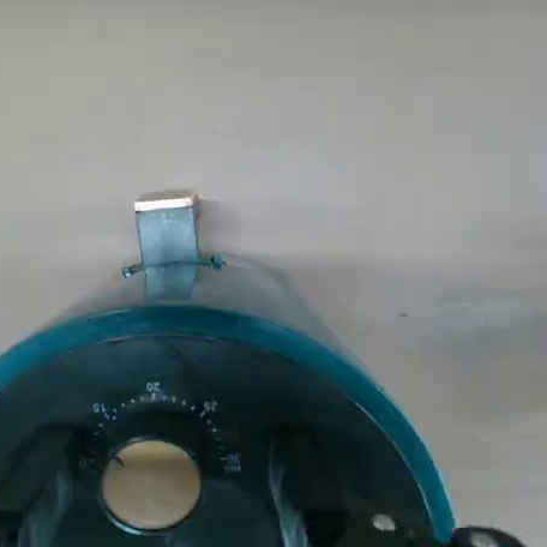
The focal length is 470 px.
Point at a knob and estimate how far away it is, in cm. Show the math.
Position in the image: (151, 481)
Edge pixels: (101, 485), (200, 485)
Size in pixels = 200 - 101 = 99 px
Physical size ≈ 3.1 cm
Depth = focal length × physical size / size in pixels = 470 × 3.1 / 99 = 14.7 cm
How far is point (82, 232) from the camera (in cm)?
41.2
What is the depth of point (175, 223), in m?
0.274
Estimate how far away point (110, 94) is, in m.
0.396
